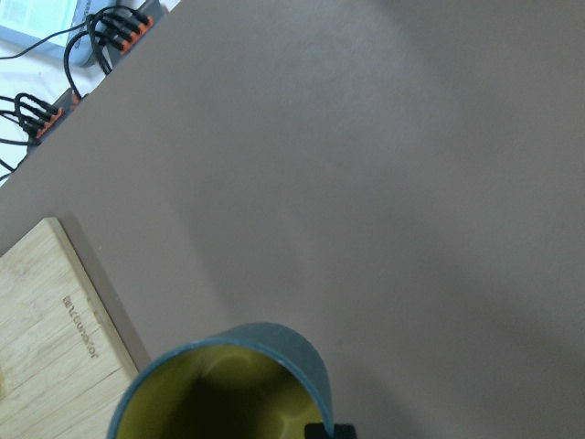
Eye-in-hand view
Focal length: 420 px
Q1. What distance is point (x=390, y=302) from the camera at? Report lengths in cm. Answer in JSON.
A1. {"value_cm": 34.1}

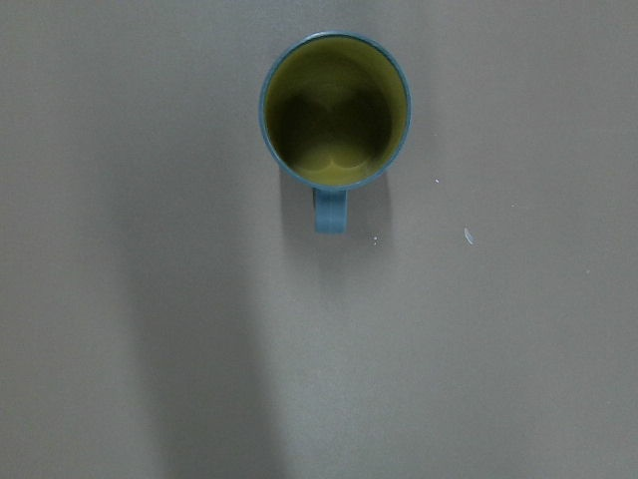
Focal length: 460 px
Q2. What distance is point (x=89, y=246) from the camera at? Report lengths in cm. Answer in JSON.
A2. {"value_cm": 34.7}

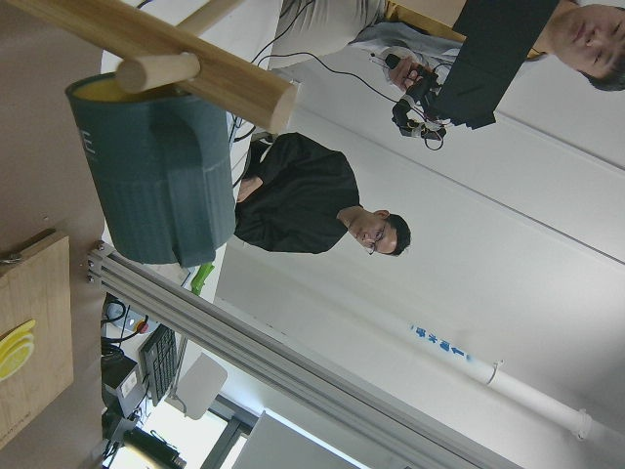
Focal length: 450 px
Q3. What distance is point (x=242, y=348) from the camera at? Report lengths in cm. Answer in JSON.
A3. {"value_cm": 61.1}

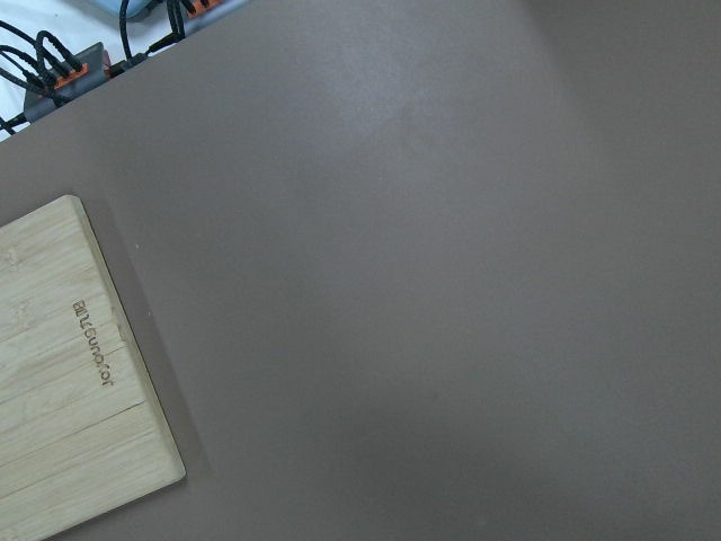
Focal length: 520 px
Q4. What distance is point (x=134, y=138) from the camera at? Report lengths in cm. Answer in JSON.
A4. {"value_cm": 42.6}

